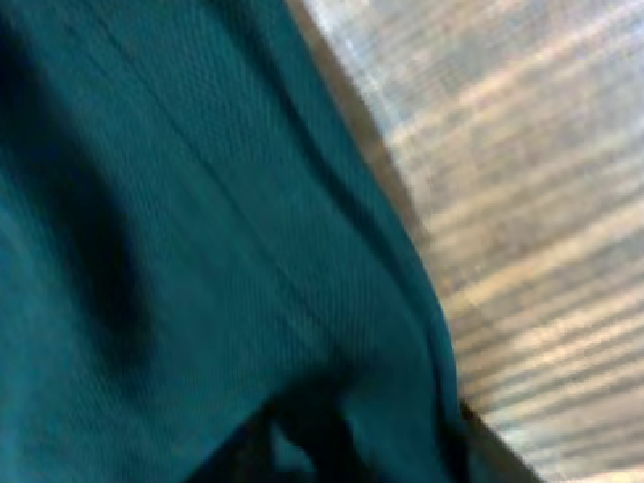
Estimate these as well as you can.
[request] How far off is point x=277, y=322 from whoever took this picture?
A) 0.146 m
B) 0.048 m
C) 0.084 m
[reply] C
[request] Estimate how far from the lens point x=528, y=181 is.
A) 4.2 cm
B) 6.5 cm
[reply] B
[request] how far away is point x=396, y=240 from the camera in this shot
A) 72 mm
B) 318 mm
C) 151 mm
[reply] A
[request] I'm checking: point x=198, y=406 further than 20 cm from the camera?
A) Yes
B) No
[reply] B
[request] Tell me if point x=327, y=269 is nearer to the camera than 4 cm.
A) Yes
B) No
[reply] B
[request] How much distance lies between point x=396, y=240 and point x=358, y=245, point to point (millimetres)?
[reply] 5 mm.
